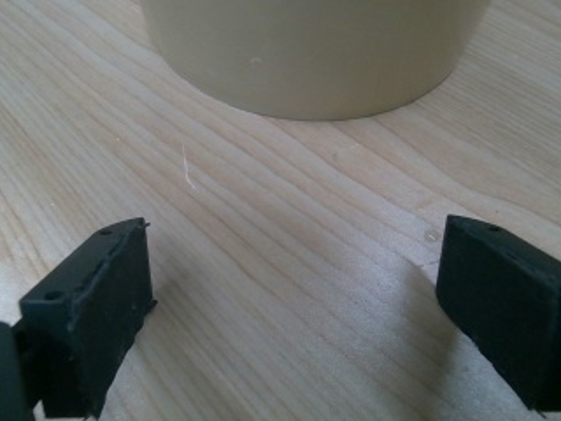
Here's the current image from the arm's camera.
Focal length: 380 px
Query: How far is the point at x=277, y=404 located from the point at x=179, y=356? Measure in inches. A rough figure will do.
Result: roughly 1 in
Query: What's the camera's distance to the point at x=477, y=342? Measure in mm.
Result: Maybe 77 mm.
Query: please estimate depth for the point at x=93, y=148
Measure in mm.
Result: I'd estimate 123 mm.
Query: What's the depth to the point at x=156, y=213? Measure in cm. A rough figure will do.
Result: It's about 11 cm away.
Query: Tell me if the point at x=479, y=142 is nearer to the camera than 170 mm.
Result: yes
